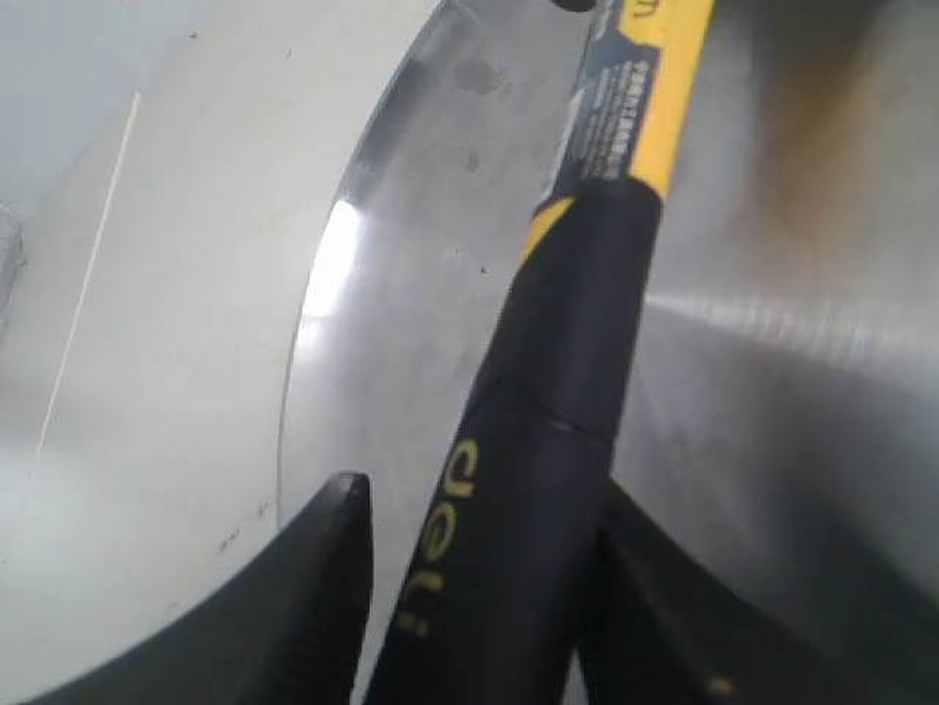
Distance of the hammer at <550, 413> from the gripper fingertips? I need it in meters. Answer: 0.037
